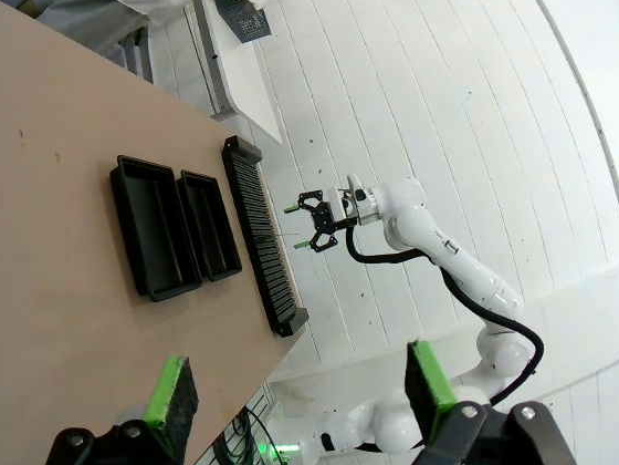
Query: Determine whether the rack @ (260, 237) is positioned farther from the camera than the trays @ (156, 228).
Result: Yep
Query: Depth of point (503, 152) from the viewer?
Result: 1.92 m
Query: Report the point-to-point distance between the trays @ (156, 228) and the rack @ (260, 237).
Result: 0.41 m
